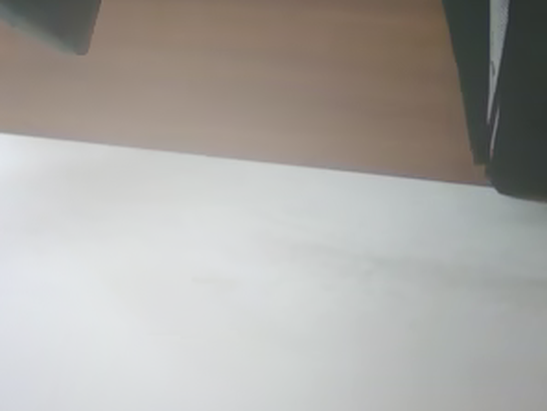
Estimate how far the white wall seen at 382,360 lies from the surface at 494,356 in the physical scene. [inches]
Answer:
2.9
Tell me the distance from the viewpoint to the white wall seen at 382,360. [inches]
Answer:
15.1
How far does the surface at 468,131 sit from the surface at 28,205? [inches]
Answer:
15.8
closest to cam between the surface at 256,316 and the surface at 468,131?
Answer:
surface at 256,316
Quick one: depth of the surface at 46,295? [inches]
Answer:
19.0
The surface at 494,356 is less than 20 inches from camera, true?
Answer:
yep
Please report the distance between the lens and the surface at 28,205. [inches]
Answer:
23.1
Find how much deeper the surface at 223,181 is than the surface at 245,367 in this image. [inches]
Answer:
7.3
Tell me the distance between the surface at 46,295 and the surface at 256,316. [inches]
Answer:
6.5
